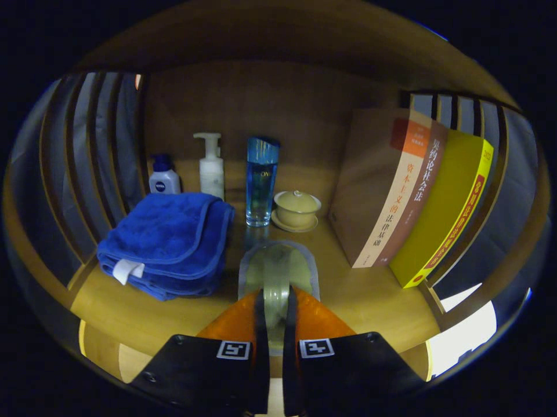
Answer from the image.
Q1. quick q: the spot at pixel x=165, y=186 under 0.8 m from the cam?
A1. yes

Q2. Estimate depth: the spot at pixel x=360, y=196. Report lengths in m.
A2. The depth is 0.279 m.

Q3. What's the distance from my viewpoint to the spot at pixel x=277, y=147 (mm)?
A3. I'd say 289 mm.

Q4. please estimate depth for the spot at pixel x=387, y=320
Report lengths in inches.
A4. About 7.0 in.

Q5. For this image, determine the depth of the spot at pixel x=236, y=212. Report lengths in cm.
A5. About 38.8 cm.

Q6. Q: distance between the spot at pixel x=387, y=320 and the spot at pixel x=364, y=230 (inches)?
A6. Close to 6.1 in.

